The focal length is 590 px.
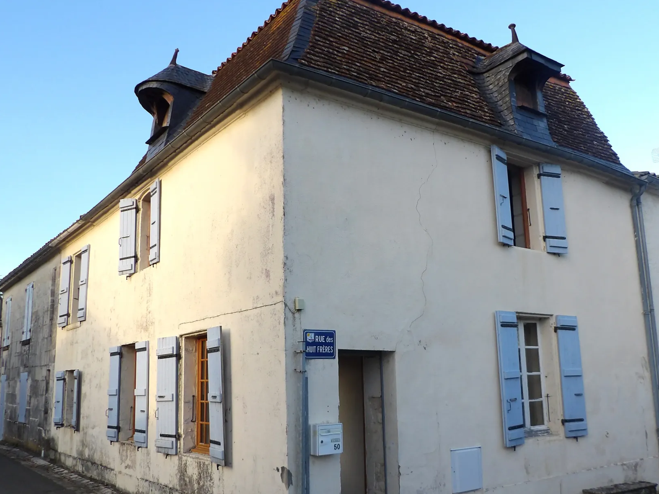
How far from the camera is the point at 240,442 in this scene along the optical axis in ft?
20.7

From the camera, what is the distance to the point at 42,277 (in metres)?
15.4

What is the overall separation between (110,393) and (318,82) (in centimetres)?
627

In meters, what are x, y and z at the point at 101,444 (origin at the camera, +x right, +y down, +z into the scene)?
(-3.95, 3.42, 10.24)

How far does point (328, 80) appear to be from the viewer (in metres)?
6.37

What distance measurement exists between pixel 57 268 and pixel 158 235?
676 cm

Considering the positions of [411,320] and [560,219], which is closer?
[411,320]

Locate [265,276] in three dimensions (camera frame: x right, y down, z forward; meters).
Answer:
(-0.66, 0.31, 6.16)

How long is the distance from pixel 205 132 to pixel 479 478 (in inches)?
213

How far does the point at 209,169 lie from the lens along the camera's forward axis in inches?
301

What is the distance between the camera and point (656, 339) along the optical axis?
9.27 meters

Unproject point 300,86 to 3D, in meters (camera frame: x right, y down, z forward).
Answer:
(-0.31, -1.71, 6.40)

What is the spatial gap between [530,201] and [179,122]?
5715 millimetres

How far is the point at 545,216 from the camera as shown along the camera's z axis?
27.4 ft

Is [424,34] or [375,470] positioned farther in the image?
[424,34]

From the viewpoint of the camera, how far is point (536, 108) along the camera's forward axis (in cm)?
897

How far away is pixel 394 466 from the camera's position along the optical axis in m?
6.15

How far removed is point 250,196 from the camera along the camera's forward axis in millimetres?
6626

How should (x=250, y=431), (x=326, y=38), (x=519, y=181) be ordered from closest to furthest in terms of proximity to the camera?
(x=250, y=431), (x=326, y=38), (x=519, y=181)

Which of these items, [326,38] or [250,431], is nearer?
[250,431]

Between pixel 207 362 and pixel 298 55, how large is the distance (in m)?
3.77

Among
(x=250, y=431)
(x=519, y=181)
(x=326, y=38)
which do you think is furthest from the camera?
(x=519, y=181)

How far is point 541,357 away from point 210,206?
194 inches
